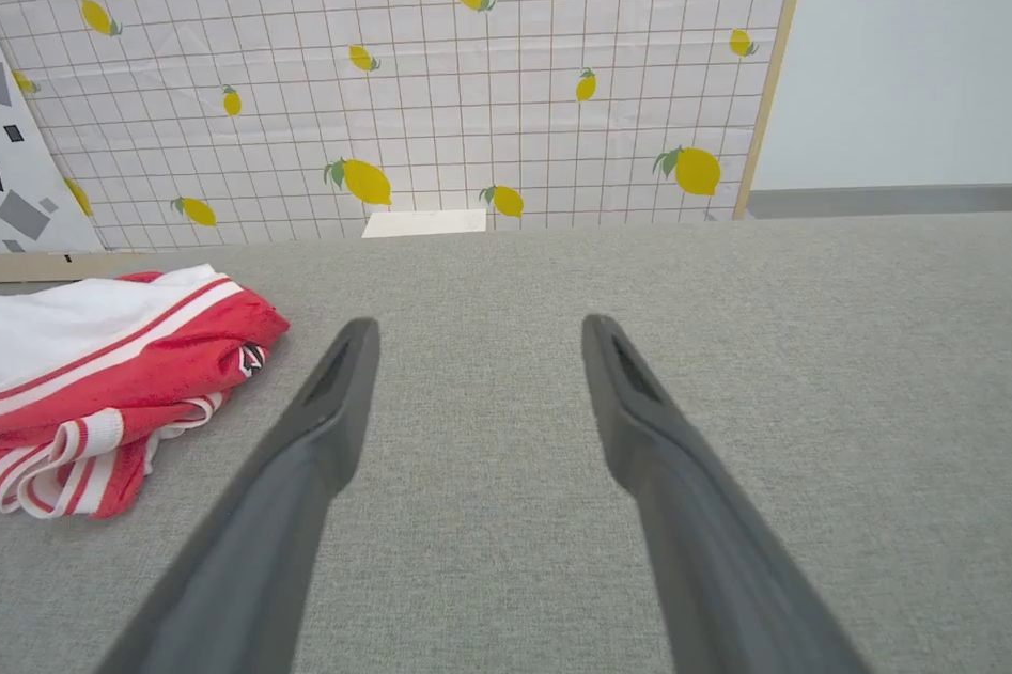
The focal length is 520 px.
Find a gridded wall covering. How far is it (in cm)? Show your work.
Position in the image: (290, 81)
Endpoints: (24, 90), (763, 90)
Size in the image = 763 − 24 = 739 px
True size ≈ 123.9 cm
Distance from the camera = focal length × true size / size in the image = 520 × 123.9 / 739 = 87.2 cm
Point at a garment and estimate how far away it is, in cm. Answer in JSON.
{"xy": [105, 361], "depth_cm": 25.4}
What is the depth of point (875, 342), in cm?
29.4
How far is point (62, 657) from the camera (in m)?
0.19
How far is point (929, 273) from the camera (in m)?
0.35
